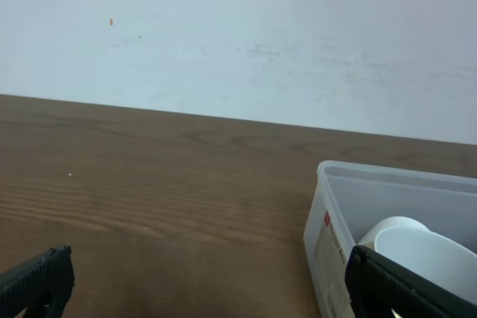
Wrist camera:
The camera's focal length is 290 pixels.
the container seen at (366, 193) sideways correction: 0.172 m right
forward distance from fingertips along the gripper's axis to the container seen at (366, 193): 0.189 m
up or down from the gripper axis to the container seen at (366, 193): down
